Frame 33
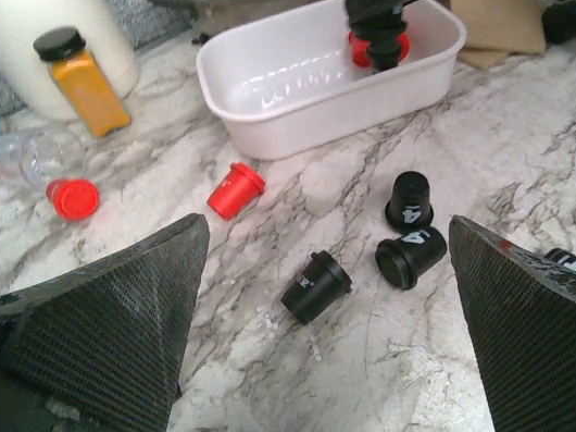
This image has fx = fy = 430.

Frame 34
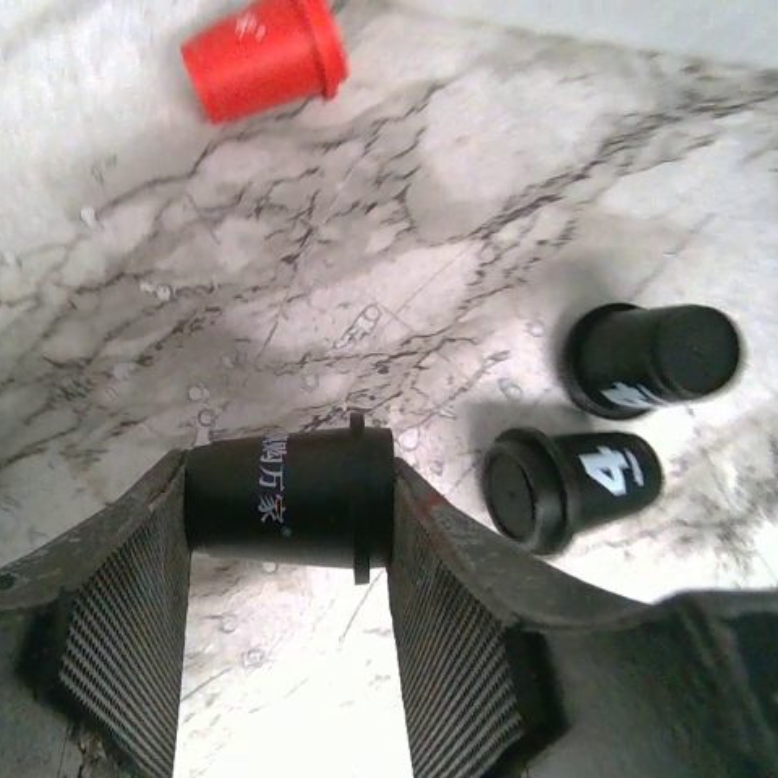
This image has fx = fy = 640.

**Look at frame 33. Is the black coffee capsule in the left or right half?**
right

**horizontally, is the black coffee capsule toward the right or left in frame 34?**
right

